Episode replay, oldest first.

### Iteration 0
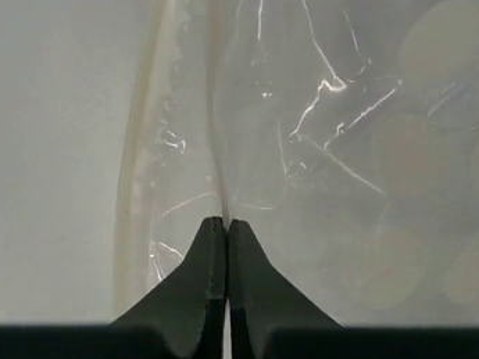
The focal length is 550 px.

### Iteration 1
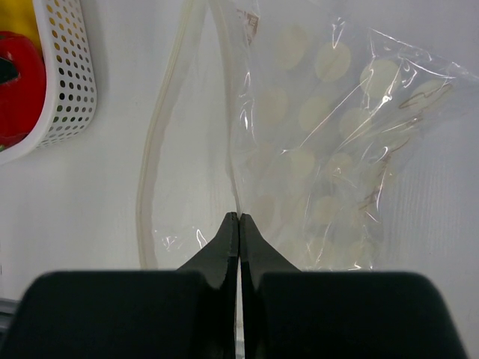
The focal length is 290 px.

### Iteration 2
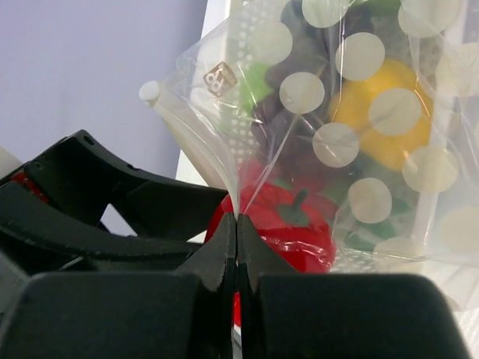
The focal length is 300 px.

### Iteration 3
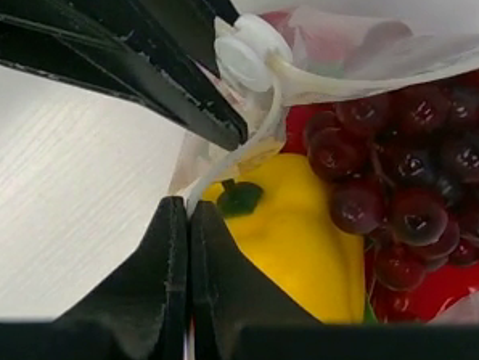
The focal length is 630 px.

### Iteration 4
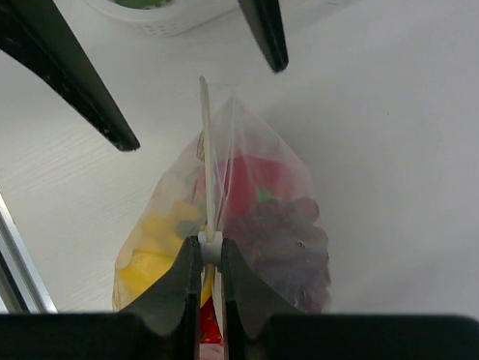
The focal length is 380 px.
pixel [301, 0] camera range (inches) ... 15.8
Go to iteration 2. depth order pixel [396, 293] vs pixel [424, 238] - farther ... pixel [424, 238]
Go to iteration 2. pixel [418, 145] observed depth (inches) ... 8.4
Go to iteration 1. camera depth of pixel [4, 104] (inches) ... 10.0
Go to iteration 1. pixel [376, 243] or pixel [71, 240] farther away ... pixel [71, 240]
